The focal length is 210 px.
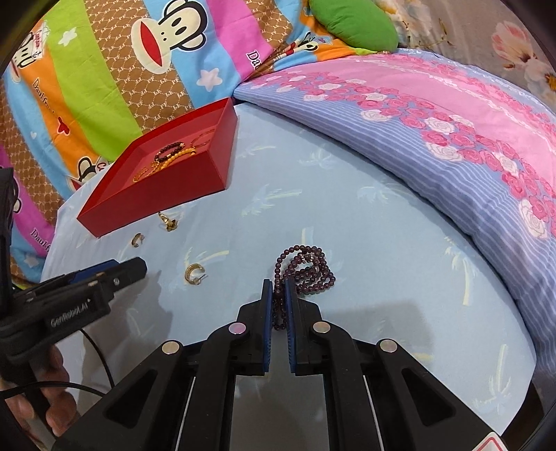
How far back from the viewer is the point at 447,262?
0.115m

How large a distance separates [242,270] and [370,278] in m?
0.090

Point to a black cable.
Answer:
[100, 354]

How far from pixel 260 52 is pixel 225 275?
560 millimetres

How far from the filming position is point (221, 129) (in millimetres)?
243

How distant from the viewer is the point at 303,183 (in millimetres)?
199

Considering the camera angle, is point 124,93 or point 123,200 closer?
point 123,200

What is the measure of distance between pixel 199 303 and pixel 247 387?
0.231 ft

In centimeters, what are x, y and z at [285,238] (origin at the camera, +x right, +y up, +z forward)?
(0.5, -0.4, 16.3)

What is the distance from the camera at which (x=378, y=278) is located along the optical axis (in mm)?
125

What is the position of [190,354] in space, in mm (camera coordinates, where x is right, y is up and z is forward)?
(-34, -46, 68)

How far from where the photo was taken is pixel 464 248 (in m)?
0.116

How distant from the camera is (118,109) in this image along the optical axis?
13.34 inches

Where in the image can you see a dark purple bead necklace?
[306, 267]

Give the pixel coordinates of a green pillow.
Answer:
(351,24)

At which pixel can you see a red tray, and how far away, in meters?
(195, 180), 0.207 meters

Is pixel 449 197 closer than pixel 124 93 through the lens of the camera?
Yes

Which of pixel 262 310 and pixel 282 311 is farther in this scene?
pixel 282 311

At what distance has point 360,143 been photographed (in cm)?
18.6

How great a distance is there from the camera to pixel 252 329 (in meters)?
0.081

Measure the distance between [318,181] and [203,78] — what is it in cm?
41.8
